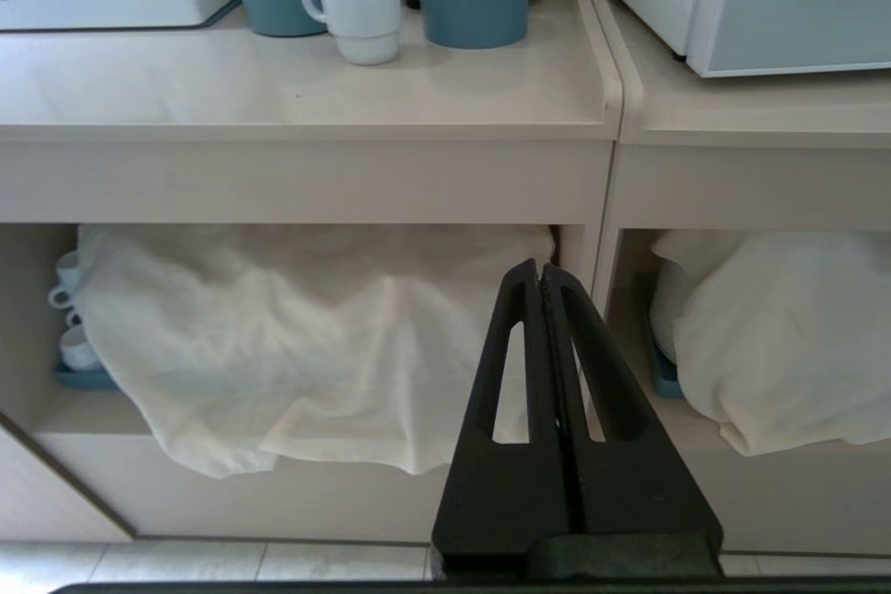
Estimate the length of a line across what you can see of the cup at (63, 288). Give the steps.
True size ~ 9.8 cm
Edges: (58, 309), (73, 251)
Apparent size = sqrt((73 - 58)**2 + (309 - 251)**2) = 60 px
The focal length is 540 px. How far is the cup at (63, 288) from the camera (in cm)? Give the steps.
Distance = focal length * true size / apparent size = 540 * 9.8 / 60 = 88.2 cm
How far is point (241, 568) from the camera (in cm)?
104.0
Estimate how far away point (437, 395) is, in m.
0.769
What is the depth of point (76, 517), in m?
0.973
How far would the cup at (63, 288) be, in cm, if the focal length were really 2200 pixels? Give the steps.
Distance = focal length * true size / apparent size = 2200 * 9.8 / 60 = 359.3 cm
